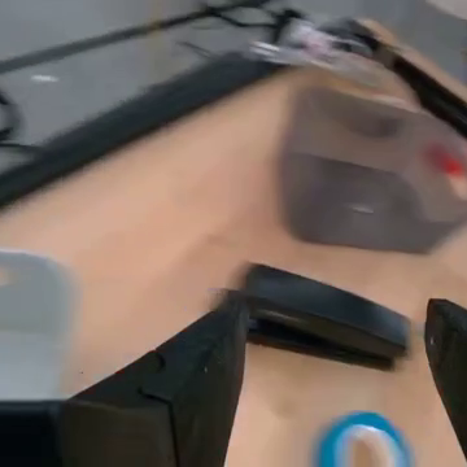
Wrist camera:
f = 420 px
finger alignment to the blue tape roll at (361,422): 3.5 centimetres to the right / 15.9 centimetres down
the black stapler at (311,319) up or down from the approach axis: down
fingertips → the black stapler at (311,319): 18.8 centimetres
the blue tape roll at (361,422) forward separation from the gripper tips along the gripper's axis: 12.8 centimetres
